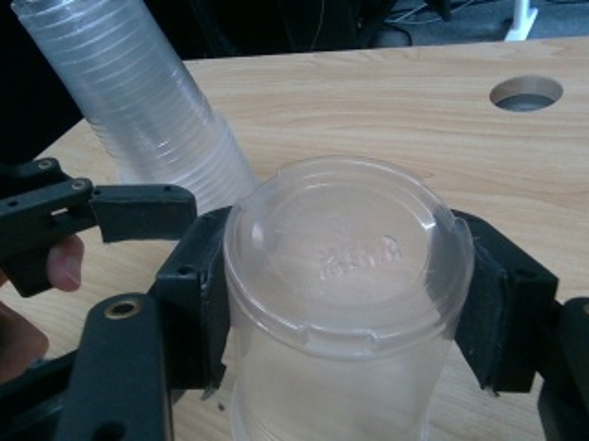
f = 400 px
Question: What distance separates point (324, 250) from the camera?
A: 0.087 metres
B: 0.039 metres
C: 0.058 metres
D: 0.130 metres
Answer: A

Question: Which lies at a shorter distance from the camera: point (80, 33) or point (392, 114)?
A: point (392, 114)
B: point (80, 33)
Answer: B

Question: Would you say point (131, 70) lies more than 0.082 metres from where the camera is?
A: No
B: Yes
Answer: B

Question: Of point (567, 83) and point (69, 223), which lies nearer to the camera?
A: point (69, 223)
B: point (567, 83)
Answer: A

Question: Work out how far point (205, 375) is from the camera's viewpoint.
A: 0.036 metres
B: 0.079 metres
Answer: B

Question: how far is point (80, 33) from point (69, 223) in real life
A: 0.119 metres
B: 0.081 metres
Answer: B

